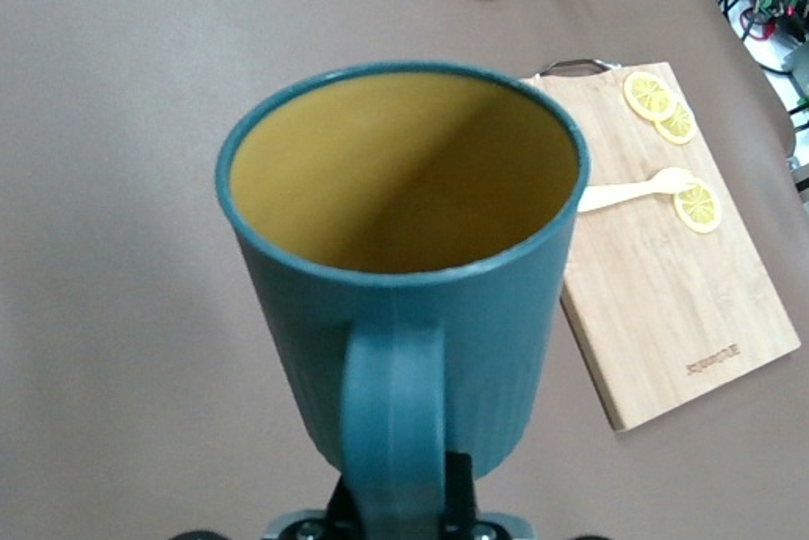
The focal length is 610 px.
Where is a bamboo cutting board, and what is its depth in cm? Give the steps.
Location: (673, 310)
Edge pixels: (561, 77), (709, 390)
Size in pixels = √((709 − 561)² + (390 − 77)²) = 346 px
Real size ≈ 32.5 cm
Depth = focal length × real size / size in pixels = 610 × 32.5 / 346 = 57.3 cm
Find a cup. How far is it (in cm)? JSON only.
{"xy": [399, 196], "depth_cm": 17.6}
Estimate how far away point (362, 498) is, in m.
0.112
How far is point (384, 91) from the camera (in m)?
0.155
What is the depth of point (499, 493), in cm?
45.7
